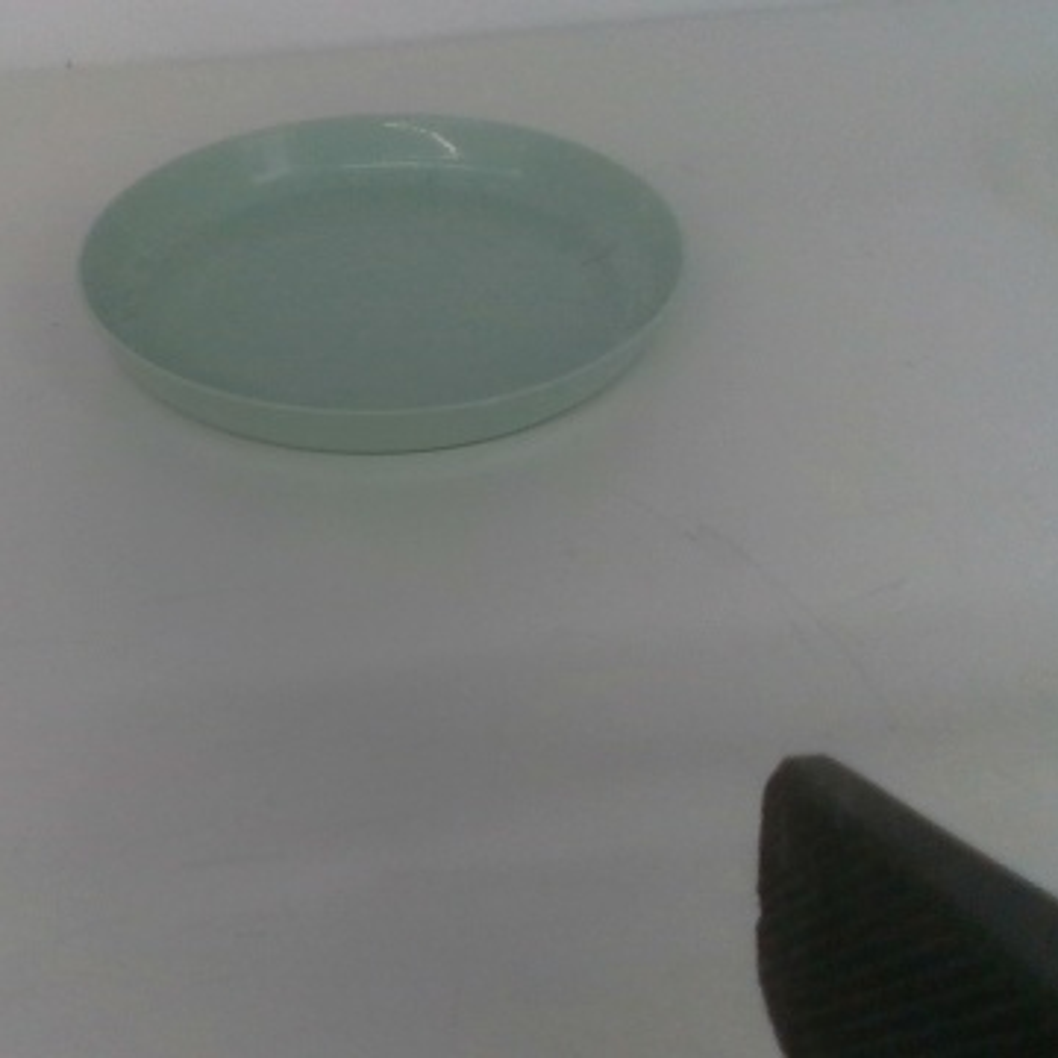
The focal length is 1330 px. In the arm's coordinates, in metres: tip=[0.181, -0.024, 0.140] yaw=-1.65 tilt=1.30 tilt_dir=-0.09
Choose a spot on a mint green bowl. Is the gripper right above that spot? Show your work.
Mint green bowl: at (377, 283)
Spot straight below the gripper: below the picture
Error right in the picture ≈ 0.016 m
Error up in the picture ≈ 0.314 m
Picture right, in the arm's axes = (cos(yaw), sin(yaw)) = (cos(-1.65), sin(-1.65)) = (-0.079, -0.997)
Picture up, in the arm's axes = (-sin(yaw), cos(yaw)) = (0.997, -0.079)
Move = error right × picture right + error up × picture up = 0.016 × (-0.079, -0.997) + 0.314 × (0.997, -0.079) = (0.312, -0.041) m
Goal = tip + move = (0.181, -0.024) + (0.312, -0.041) = (0.493, -0.065) m
Length of the move = √(0.312² + (-0.041)²) = 0.315 m
Lined up (within 0.02 m)? 0.315 ≥ 0.02, so no
